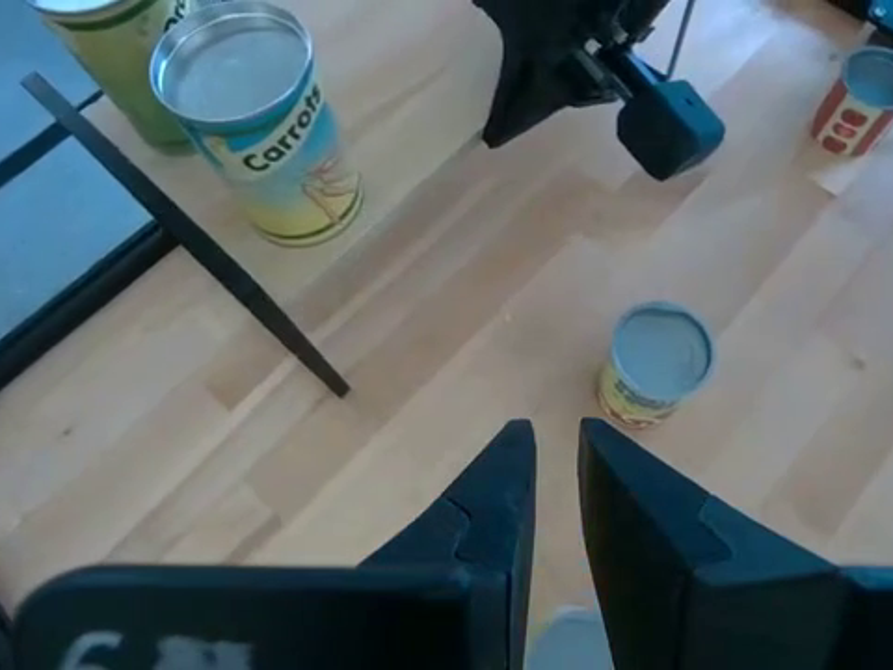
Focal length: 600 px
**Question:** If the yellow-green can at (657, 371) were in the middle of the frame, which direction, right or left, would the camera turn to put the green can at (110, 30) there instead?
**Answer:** left

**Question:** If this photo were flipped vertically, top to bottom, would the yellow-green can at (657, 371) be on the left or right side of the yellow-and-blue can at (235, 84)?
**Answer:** right

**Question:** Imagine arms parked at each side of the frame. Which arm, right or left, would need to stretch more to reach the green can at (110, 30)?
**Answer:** right

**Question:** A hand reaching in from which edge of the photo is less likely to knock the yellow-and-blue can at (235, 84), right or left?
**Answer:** right

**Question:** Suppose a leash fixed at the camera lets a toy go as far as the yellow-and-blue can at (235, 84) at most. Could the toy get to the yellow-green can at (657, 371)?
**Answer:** no

